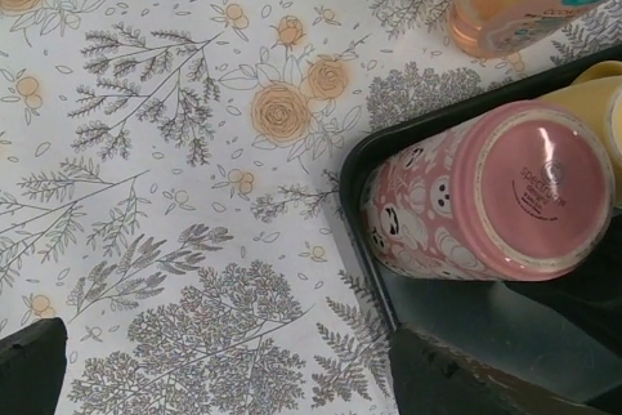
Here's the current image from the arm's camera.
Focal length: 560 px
Give the distance from the end effector fingertips to the mug at x=488, y=200. 0.166m
Relative to my fingertips, how far to the side is the black tray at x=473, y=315? right 0.166m
How far should I advance the hand so its fingertips are level with the black tray? 0.133m
